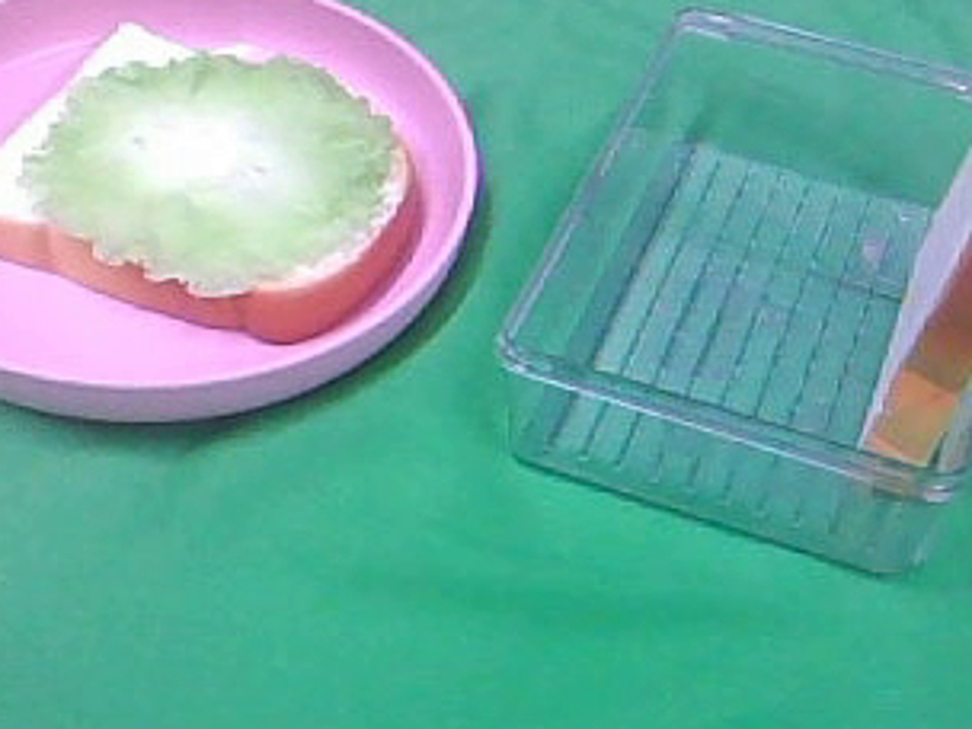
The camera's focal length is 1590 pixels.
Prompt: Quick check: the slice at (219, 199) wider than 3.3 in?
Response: Yes

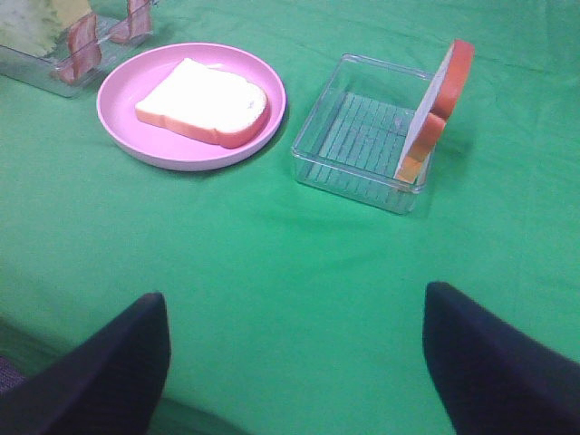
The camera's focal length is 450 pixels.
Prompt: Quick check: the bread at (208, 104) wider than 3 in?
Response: Yes

